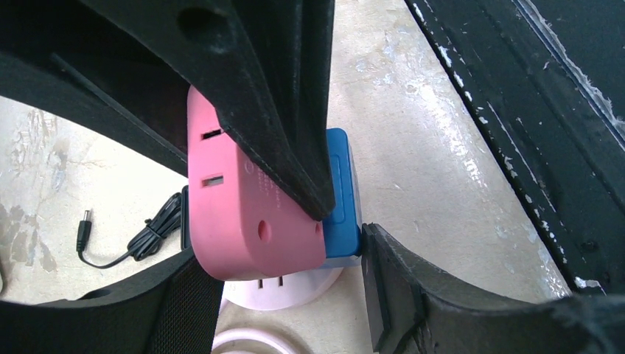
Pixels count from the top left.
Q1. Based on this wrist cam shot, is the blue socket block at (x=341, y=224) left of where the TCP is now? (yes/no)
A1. no

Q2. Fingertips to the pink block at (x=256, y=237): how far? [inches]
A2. roughly 2.8in

